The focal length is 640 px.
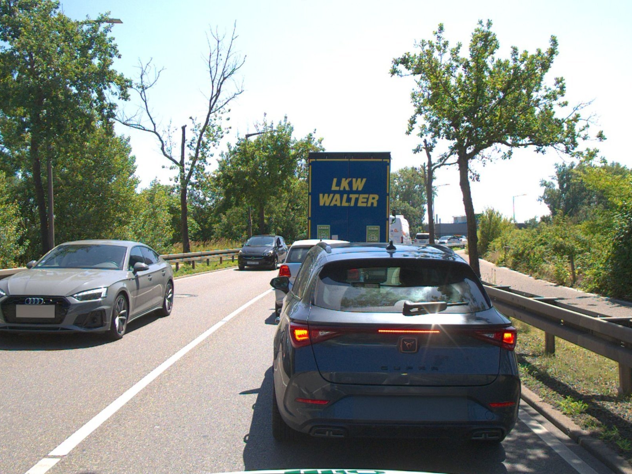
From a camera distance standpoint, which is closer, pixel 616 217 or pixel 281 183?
pixel 616 217

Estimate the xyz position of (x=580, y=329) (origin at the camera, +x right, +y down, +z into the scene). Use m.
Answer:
(2.55, 0.85, 6.23)

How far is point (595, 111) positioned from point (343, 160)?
760 centimetres

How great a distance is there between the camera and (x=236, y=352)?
8438mm

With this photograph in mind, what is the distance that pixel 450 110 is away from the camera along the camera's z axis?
14.8m

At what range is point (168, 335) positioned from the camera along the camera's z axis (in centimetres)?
972

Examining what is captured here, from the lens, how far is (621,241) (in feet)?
45.8

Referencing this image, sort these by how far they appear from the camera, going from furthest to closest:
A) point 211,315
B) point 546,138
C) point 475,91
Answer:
point 475,91 > point 546,138 > point 211,315

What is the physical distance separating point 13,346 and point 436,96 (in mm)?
10266

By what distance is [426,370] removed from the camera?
3.85 metres

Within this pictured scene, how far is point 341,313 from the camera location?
4014mm

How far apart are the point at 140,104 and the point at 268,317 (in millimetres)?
14814

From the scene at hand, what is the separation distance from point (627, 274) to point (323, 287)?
11.4 meters

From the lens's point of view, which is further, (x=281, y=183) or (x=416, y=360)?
(x=281, y=183)

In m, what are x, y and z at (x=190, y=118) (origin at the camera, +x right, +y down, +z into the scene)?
(-5.36, -4.81, 27.03)

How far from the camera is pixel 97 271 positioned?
9.89 meters

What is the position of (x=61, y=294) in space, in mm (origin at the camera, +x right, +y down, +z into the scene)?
(-3651, 783, 9081)

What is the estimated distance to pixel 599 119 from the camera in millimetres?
14708

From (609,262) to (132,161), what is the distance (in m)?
24.0

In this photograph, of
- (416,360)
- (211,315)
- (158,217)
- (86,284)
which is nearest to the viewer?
(416,360)

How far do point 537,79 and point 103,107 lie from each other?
11608 millimetres

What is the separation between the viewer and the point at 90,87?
53.6 ft

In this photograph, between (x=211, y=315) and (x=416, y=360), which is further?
(x=211, y=315)
